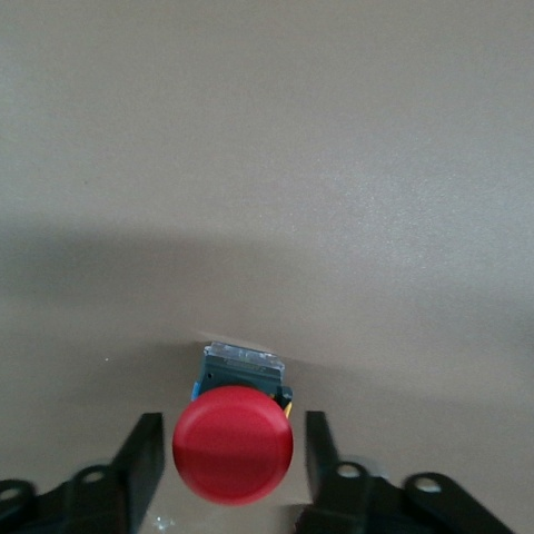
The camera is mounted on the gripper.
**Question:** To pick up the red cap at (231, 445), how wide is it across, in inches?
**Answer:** ~1.5 inches

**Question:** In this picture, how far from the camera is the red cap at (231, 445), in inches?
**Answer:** ~5.3 inches

